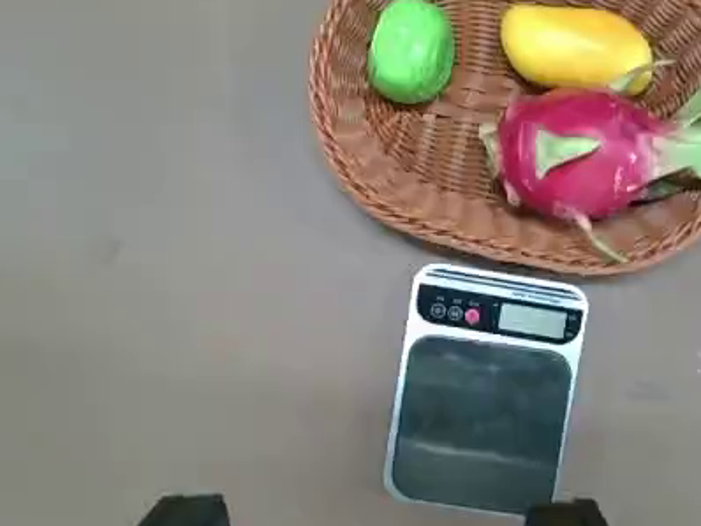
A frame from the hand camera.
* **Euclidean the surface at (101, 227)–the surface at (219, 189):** 11.1 cm
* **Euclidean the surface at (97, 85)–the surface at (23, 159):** 9.3 cm
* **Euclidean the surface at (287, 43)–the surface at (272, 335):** 25.2 cm
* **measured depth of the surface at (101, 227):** 62.6 cm
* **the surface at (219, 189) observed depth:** 61.1 cm
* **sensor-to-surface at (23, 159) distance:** 63.5 cm
